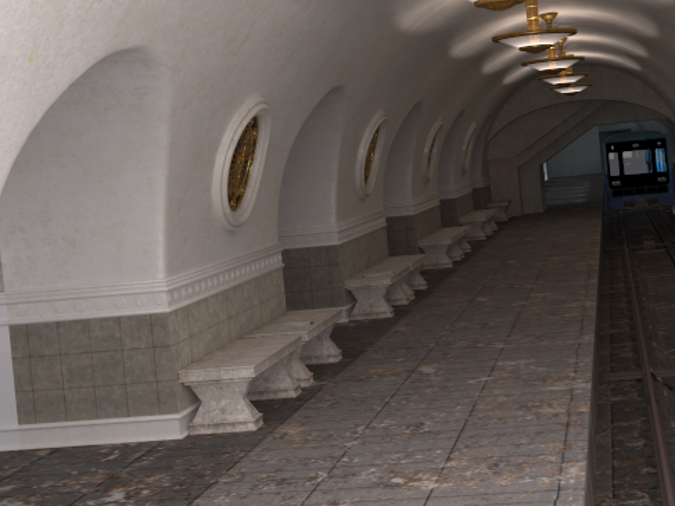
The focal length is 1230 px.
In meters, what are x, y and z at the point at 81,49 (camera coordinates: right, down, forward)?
(-1.48, -1.18, 7.25)

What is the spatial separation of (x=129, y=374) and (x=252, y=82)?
2.72 metres

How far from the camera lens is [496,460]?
790cm

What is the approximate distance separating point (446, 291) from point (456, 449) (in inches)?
372

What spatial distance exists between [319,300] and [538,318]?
297 cm

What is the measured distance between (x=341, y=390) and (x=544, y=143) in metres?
24.8

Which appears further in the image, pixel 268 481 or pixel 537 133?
pixel 537 133

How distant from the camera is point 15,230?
984cm

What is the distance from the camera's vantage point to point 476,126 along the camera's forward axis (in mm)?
28495

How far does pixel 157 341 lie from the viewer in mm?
9693

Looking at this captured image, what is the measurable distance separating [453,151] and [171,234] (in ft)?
58.3

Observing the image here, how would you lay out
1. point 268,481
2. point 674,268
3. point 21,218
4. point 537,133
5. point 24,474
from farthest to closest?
1. point 537,133
2. point 674,268
3. point 21,218
4. point 24,474
5. point 268,481

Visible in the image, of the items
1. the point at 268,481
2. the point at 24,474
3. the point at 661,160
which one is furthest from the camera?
the point at 661,160

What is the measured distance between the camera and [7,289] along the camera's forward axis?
9926 mm

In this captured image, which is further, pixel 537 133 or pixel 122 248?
pixel 537 133

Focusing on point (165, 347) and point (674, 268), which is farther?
point (674, 268)

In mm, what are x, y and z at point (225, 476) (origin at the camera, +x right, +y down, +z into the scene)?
(-727, 1465, 8365)

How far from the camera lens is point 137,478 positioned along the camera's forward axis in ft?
28.2

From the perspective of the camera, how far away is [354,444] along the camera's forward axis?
29.0ft

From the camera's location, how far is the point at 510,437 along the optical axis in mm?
8487

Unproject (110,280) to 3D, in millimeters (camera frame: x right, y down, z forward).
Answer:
(-1734, 204, 9743)

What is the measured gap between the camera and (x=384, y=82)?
16.0 m

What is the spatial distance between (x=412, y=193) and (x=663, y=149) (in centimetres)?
1872
